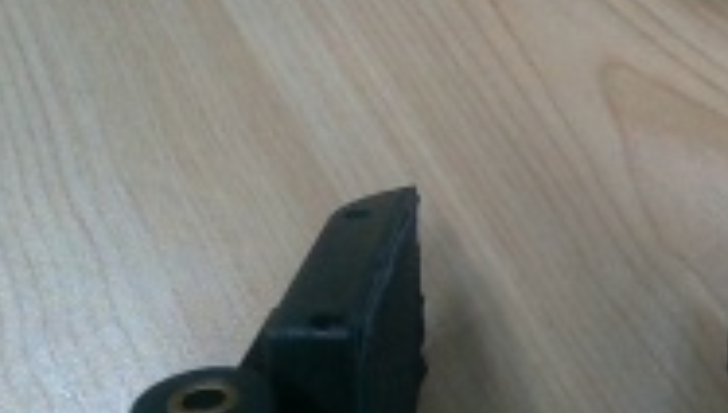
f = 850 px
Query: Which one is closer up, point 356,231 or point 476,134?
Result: Point 356,231 is nearer.
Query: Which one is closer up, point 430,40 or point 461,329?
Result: Point 461,329 is nearer.
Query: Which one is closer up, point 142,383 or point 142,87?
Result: Point 142,383 is nearer.
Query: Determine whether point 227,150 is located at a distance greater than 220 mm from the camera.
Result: Nope
